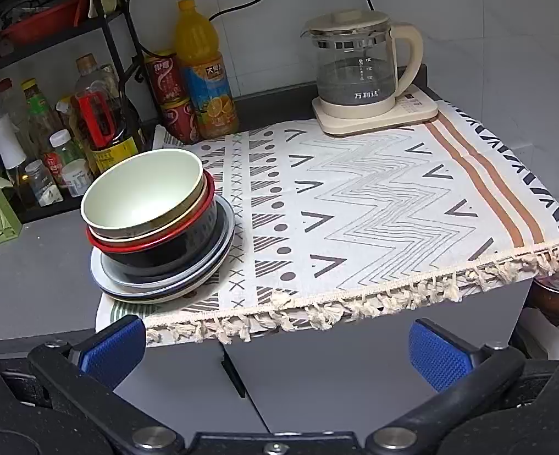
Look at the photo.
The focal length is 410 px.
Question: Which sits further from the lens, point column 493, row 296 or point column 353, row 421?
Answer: point column 353, row 421

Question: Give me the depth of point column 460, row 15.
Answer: around 29.8 inches

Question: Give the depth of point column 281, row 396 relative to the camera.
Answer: around 25.0 inches

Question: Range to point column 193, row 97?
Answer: around 29.3 inches

